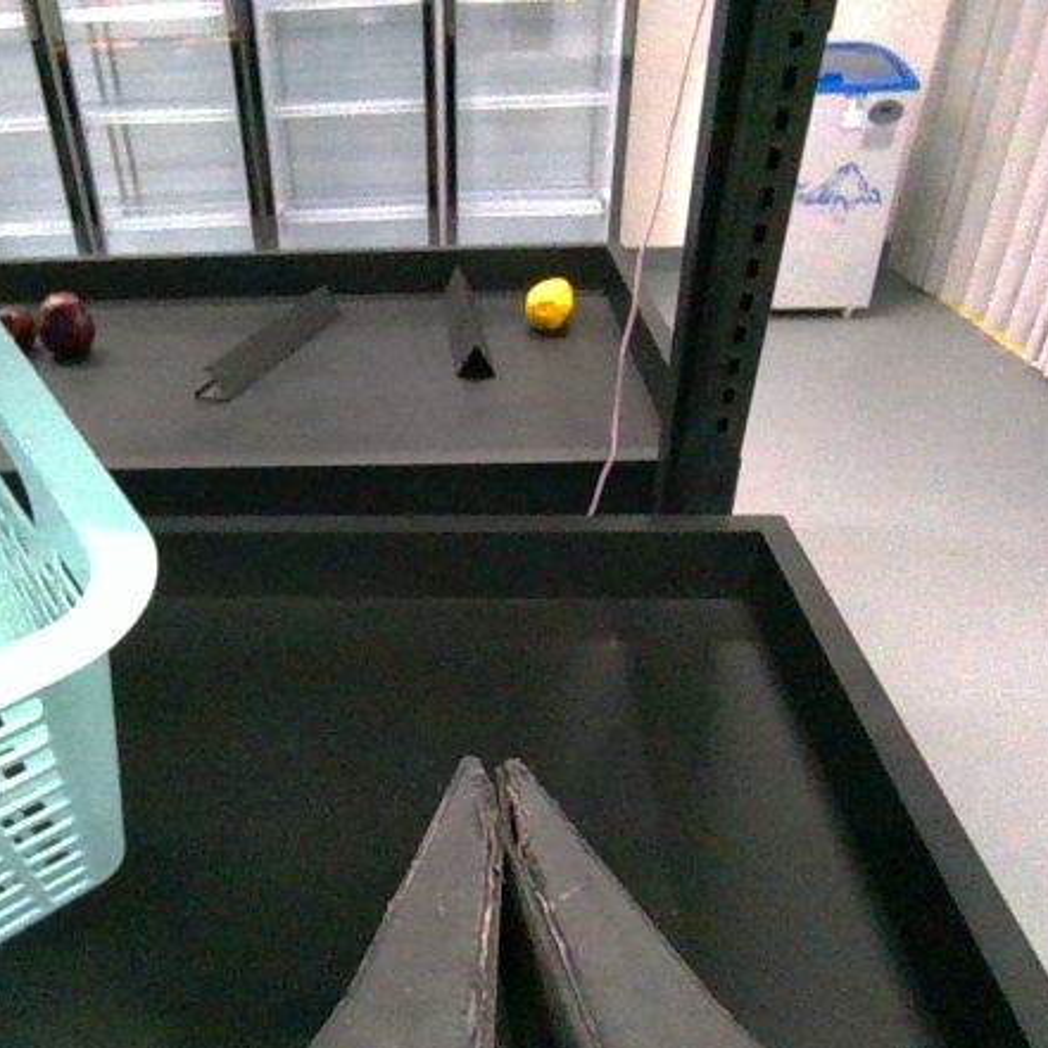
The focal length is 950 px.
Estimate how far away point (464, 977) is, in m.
0.068
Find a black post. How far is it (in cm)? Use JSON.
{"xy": [764, 41], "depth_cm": 60.2}
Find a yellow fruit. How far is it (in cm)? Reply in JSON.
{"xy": [547, 302], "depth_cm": 130.5}
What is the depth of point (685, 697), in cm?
70.7
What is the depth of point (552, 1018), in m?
0.074
